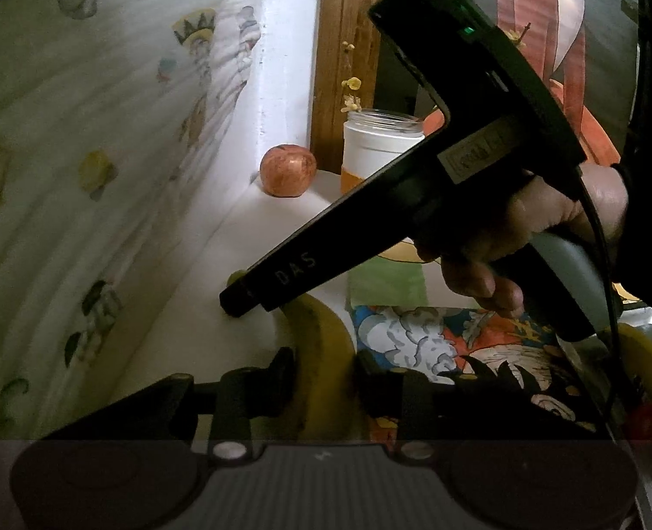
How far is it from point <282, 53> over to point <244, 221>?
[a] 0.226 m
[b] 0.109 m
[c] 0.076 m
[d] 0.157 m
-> a
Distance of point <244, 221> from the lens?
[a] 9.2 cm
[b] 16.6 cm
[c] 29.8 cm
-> c
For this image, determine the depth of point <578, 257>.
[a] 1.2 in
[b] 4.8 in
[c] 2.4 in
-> b
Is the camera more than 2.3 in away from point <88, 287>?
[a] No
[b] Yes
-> b
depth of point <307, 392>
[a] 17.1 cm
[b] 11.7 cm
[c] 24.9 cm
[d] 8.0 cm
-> b
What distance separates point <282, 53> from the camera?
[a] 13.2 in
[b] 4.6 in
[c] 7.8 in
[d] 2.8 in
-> a
